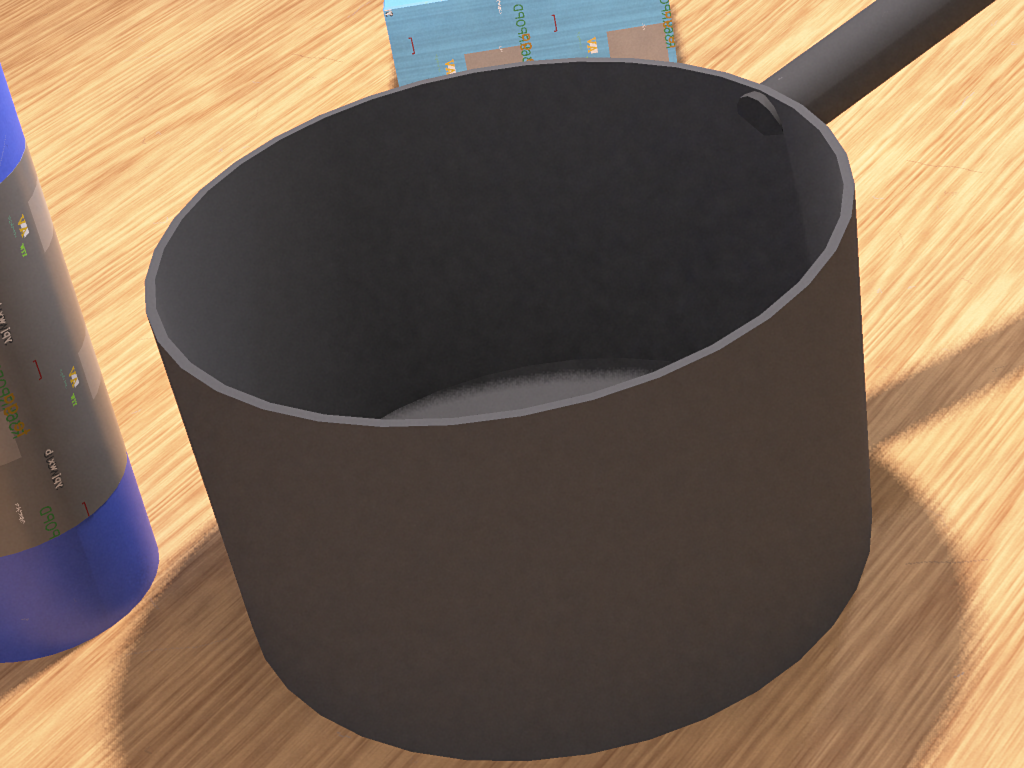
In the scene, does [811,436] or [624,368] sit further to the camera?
[624,368]

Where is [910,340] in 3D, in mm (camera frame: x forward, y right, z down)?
(710, 135, -15)

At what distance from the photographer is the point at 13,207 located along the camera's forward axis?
584mm

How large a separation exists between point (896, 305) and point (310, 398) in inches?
8.11

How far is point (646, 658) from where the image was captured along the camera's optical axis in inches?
21.86

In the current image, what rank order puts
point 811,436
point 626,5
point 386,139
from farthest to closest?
point 626,5 → point 386,139 → point 811,436

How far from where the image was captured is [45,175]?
92.6 centimetres

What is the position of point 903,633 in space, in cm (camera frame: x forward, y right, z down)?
(59.0, 11.0, 7.0)

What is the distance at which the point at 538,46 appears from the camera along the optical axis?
868 mm

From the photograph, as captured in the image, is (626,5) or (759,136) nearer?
(759,136)

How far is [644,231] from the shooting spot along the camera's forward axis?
69.0 centimetres

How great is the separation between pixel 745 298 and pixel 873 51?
0.092m

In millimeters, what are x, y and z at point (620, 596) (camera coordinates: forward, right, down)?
(541, 28, 55)

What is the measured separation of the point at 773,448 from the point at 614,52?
1.188 feet

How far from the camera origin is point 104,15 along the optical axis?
1070mm

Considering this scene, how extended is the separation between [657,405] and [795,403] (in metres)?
0.049

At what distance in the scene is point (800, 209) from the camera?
2.074 ft

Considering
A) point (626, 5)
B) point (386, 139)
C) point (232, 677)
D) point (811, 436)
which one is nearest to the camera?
point (811, 436)

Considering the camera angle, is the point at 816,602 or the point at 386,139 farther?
the point at 386,139

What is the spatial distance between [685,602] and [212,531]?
196 mm

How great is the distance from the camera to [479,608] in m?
0.541

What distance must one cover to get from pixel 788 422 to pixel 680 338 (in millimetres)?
166

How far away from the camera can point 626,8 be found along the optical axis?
2.821ft
